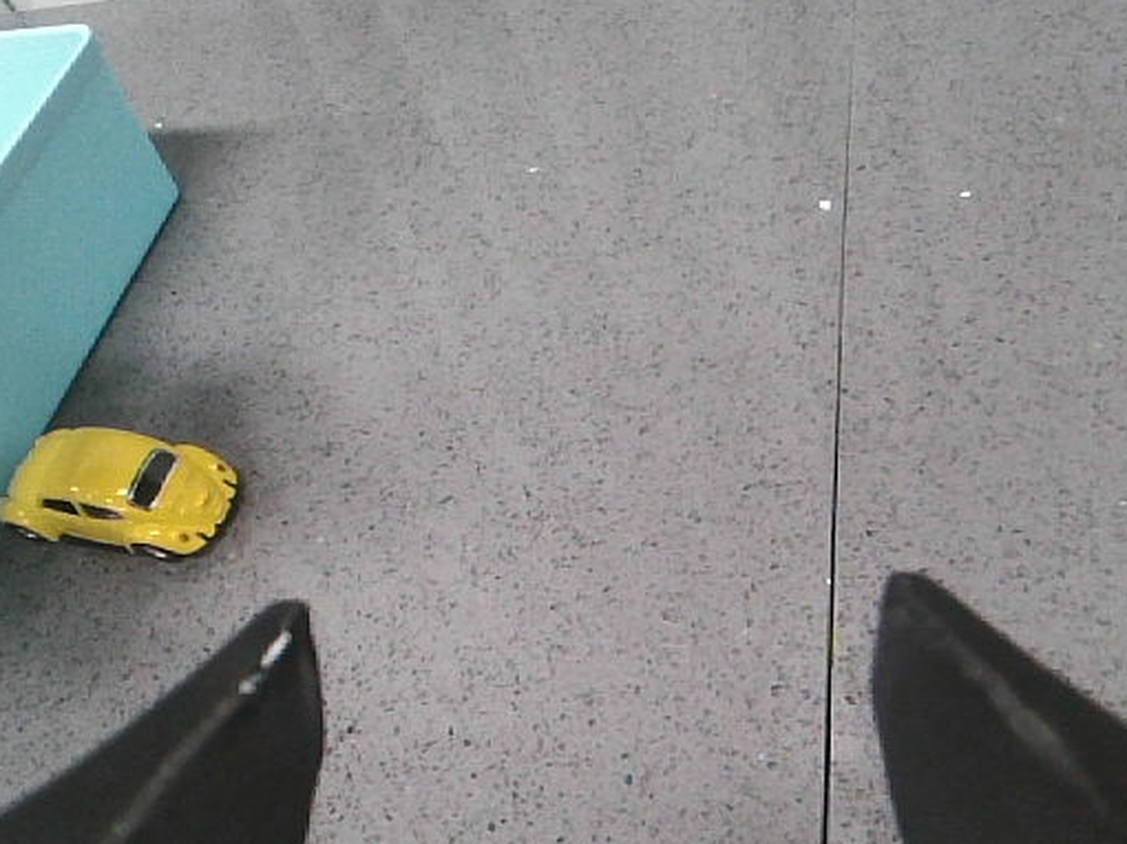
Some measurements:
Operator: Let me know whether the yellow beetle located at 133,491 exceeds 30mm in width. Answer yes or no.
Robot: yes
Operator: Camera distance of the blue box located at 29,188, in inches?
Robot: 18.9in
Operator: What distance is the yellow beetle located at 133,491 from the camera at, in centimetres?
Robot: 42.9cm
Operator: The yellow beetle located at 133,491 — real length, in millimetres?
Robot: 93mm
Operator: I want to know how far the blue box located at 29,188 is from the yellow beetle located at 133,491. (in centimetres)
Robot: 15.3cm
